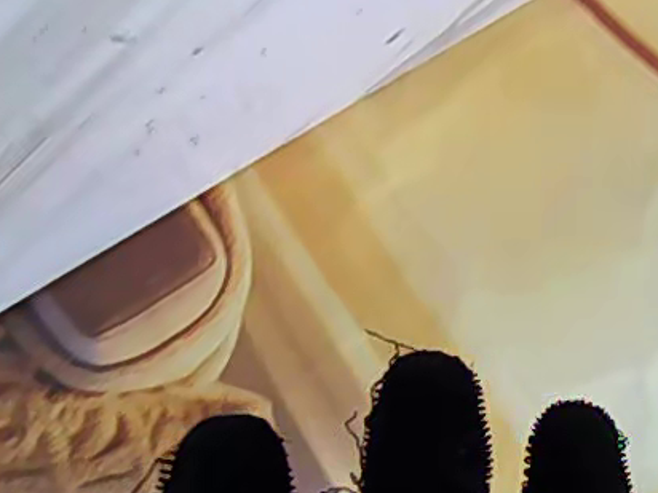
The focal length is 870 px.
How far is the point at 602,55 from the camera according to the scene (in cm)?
54.6

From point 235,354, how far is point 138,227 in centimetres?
8.9

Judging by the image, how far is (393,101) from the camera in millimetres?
556

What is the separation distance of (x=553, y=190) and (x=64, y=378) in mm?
291

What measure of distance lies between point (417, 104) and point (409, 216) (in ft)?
0.24

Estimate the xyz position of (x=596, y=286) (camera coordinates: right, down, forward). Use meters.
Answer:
(0.155, 0.022, 0.495)

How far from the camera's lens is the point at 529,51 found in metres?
0.56

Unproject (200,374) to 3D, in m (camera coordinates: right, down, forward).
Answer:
(-0.066, 0.071, 0.515)

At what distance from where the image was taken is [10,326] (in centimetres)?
54.3

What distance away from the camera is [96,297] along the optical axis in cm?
54.0

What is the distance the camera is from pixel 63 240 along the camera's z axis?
0.51 metres

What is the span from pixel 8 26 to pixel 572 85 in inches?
12.89

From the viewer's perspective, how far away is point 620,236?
1.648 ft

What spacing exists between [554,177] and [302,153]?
0.491 feet

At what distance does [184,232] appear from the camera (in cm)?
54.6

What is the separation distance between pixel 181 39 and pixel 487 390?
9.21 inches

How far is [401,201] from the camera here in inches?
20.97

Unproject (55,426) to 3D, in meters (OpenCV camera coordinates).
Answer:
(-0.140, 0.099, 0.519)
